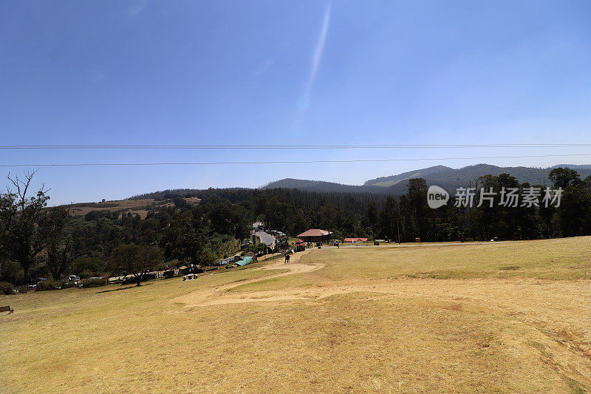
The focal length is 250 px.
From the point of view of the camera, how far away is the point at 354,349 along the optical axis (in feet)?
31.0

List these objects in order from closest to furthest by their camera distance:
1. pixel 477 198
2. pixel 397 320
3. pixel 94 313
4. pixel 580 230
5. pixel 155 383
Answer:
pixel 155 383
pixel 397 320
pixel 94 313
pixel 580 230
pixel 477 198

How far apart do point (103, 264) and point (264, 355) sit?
245 feet

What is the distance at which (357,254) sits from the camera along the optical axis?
133 ft

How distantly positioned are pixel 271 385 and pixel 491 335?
27.0 ft

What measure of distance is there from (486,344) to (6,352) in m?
20.8

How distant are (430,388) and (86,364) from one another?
12688 millimetres

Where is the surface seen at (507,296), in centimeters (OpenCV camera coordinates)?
(1172, 546, 1375)

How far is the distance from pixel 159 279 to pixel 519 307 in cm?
5116

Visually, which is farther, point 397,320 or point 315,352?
point 397,320

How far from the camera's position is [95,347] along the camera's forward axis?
39.1 ft

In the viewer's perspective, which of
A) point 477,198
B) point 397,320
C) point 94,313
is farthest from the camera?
point 477,198

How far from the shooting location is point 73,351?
11617 mm

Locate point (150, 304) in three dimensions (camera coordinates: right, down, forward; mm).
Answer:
(-12083, 8917, 20734)

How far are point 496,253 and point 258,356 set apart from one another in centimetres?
2766

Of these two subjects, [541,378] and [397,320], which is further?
[397,320]

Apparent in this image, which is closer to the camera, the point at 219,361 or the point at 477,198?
the point at 219,361

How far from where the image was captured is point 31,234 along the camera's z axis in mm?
43469

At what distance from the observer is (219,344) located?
1104cm

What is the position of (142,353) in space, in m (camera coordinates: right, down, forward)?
(-6.55, 6.72, 10.70)

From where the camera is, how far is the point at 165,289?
28922mm

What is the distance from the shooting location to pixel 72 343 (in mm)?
12703

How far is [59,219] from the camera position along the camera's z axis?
4862 cm
